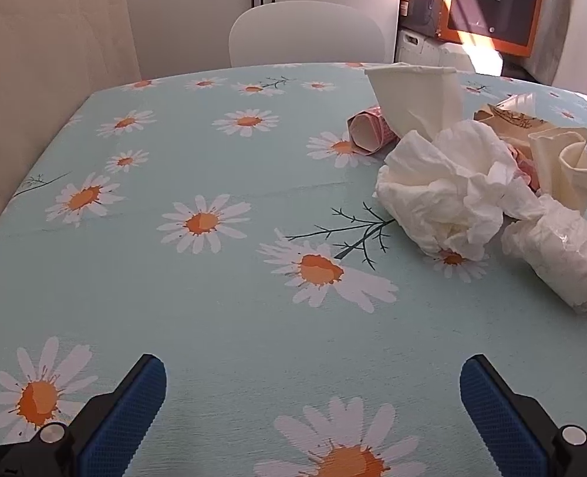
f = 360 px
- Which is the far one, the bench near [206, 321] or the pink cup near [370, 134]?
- Measured from the camera, the farther of the bench near [206, 321] and the pink cup near [370, 134] is the pink cup.
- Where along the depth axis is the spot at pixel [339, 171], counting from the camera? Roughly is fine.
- The camera sees the spot at pixel [339, 171] at a depth of 25 centimetres.
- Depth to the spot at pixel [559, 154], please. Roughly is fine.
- The z-distance from the camera to the spot at pixel [559, 154] is 16 centimetres.
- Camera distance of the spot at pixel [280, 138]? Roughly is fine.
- The distance from the camera to the spot at pixel [280, 138] is 29 centimetres.
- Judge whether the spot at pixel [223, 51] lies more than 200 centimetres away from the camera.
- no
